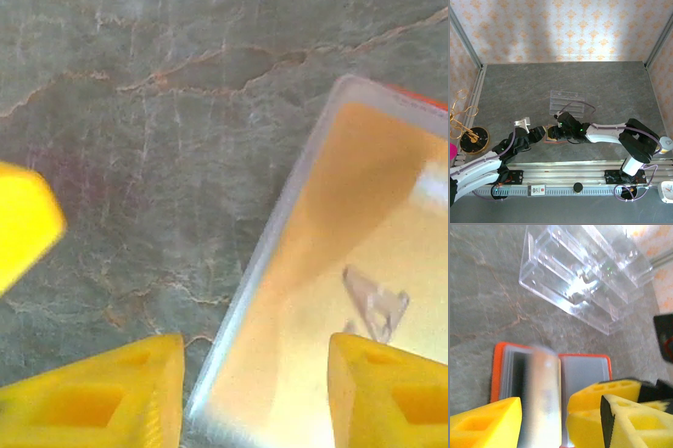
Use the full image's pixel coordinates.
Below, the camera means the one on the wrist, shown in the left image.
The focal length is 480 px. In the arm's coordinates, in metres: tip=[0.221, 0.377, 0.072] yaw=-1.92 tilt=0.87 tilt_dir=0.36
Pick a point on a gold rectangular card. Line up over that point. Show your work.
Gold rectangular card: pixel (409, 256)
Where the gripper would land: (338, 334)
Offset right in the picture ≈ 0.020 m
Offset up in the picture ≈ 0.019 m
Picture right, in the arm's axes = (cos(yaw), sin(yaw)) = (cos(-1.92), sin(-1.92)) = (-0.342, -0.940)
Picture up, in the arm's axes = (-sin(yaw), cos(yaw)) = (0.940, -0.342)
Move = offset right × picture right + offset up × picture up = 0.020 × (-0.342, -0.940) + 0.019 × (0.940, -0.342) = (0.011, -0.025) m
New position = tip + move = (0.221, 0.377) + (0.011, -0.025) = (0.232, 0.352) m
Length of the move = √(0.011² + (-0.025)²) = 0.027 m
Lined up already (within 0.02 m)? 0.027 ≥ 0.02, so no
